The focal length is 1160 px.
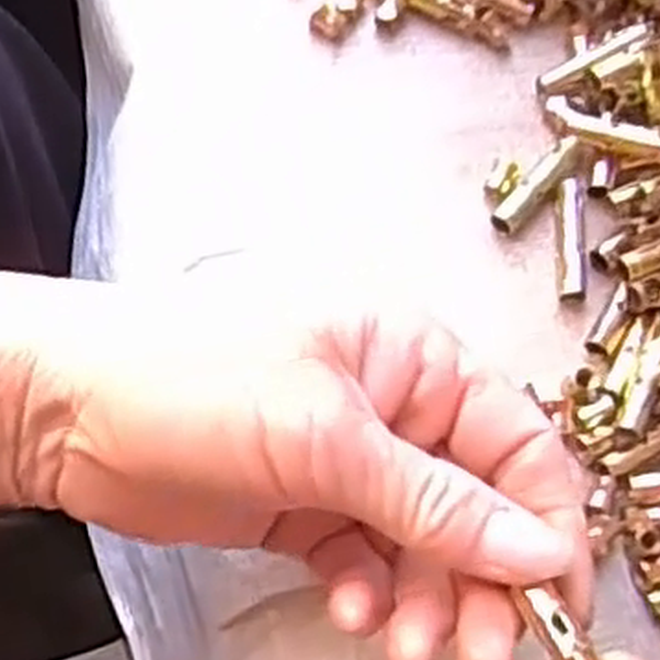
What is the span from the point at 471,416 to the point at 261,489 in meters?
0.05

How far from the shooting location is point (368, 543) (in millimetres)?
288

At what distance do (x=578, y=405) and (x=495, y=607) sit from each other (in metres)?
0.10

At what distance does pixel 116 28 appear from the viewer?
37.9 centimetres

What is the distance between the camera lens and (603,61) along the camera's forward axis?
1.242 feet

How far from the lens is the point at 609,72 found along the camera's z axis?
37.7 cm

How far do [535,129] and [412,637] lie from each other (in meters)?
0.19

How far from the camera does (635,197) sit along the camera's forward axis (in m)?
0.35

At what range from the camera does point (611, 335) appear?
13.82 inches

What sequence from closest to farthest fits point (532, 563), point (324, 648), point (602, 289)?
point (532, 563)
point (324, 648)
point (602, 289)

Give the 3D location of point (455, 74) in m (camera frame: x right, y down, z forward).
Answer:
(0.041, -0.085, 0.386)

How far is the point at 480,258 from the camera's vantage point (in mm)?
366

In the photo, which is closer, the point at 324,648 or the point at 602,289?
the point at 324,648

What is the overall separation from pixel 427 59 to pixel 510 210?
0.06 metres

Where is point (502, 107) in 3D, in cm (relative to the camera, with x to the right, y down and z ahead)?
(5.7, -7.3, 38.2)

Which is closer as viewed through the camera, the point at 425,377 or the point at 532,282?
the point at 425,377

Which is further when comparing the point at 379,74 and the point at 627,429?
the point at 379,74

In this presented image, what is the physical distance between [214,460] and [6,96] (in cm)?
16.8

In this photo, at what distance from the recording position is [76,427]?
25.6 cm

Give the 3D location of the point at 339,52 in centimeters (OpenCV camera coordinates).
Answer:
(0.3, -9.1, 38.5)

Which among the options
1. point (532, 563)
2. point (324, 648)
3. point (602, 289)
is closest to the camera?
point (532, 563)

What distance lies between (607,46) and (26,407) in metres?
0.23

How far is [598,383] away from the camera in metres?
0.34
